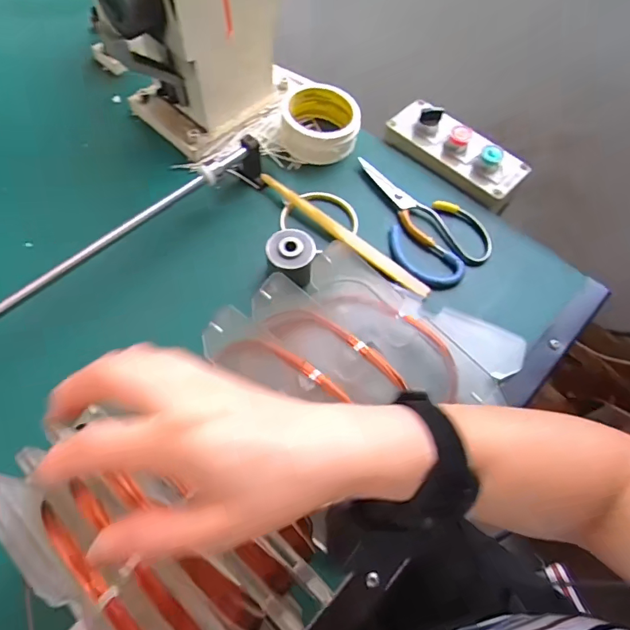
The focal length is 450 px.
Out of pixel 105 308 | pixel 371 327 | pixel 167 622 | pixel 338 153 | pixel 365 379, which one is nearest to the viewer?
pixel 167 622

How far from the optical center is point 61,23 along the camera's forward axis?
77.8 centimetres

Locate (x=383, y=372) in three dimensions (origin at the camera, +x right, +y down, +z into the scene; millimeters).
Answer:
(57, 48, 378)

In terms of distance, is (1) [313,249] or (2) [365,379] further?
(1) [313,249]

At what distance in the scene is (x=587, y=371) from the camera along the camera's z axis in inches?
53.85

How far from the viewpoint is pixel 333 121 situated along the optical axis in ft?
1.918

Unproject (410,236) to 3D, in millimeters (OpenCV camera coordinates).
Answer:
(108, -89, 509)

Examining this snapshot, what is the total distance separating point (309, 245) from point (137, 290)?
190 millimetres

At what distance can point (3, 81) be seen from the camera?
2.486ft

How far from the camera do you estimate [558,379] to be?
1426 mm

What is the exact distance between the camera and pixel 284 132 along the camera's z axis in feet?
1.799

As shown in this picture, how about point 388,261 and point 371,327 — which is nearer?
point 371,327

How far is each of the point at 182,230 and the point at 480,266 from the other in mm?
330

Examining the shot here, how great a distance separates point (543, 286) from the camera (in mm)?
477

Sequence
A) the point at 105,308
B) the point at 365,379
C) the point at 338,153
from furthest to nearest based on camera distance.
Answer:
1. the point at 338,153
2. the point at 105,308
3. the point at 365,379

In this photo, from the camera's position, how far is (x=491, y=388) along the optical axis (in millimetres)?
400

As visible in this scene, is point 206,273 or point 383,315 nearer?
point 383,315

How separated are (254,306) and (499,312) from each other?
0.828 feet

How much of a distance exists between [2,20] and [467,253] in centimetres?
82.9

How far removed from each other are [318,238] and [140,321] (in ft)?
0.702

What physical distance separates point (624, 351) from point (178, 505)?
4.908ft

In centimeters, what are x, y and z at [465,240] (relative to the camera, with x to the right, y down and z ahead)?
(17.0, -8.4, 50.8)

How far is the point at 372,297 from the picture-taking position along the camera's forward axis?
0.427 meters
